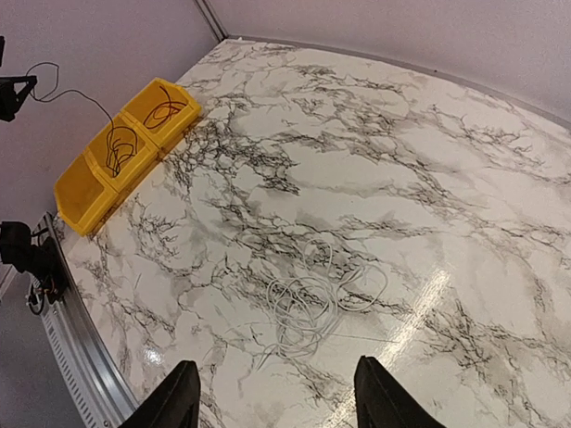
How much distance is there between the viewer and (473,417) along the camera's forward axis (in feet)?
0.795

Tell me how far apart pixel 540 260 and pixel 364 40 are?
504mm

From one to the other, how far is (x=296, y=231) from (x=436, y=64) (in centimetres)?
39.7

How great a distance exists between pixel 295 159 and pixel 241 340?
277mm

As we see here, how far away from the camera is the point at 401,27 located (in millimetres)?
477

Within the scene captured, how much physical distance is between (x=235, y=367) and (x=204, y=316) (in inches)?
3.36

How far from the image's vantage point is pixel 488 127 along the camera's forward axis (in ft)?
1.314

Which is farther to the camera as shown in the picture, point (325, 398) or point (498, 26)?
point (498, 26)

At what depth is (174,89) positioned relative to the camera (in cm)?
61.0

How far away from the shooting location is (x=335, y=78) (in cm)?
56.2

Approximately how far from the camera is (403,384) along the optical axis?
0.287 meters

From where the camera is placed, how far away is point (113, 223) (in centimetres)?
57.2

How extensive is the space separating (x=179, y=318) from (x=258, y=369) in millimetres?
141

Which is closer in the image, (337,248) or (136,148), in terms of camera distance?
(337,248)

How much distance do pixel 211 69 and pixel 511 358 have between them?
834mm

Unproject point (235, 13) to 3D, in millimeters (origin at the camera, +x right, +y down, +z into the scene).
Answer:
(-130, -543, 742)

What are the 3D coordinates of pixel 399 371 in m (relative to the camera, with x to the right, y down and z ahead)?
(0.122, 0.166, 0.296)

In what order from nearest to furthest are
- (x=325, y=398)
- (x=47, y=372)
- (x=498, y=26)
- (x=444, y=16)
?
1. (x=325, y=398)
2. (x=498, y=26)
3. (x=444, y=16)
4. (x=47, y=372)

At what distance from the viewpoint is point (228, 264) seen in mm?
434

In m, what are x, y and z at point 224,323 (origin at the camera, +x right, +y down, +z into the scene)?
(-0.078, 0.141, 0.390)

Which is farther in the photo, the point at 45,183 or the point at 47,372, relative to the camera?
the point at 45,183

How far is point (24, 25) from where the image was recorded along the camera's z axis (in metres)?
0.472

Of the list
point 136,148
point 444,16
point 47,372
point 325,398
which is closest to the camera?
point 325,398
